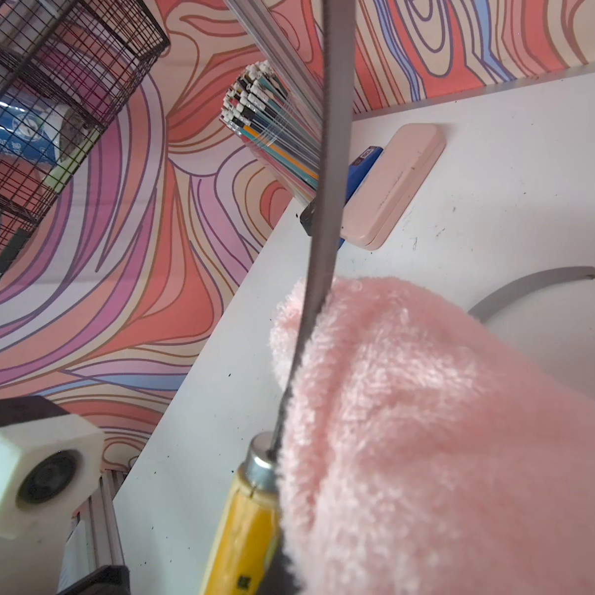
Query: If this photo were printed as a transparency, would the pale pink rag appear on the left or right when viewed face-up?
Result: Right.
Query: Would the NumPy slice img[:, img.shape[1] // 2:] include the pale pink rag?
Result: Yes.
